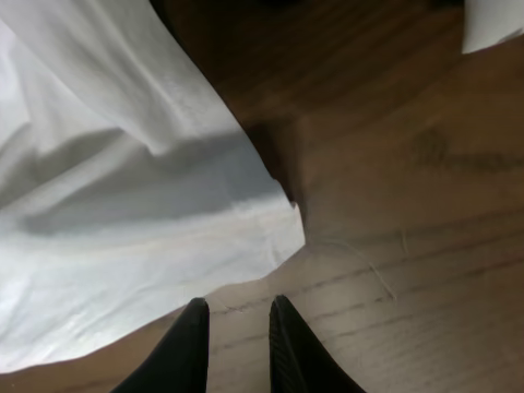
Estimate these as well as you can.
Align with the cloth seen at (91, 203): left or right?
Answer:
left
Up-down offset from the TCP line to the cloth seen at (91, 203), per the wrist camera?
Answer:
up by 0.2in
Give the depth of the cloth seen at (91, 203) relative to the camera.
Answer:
roughly 6.0in
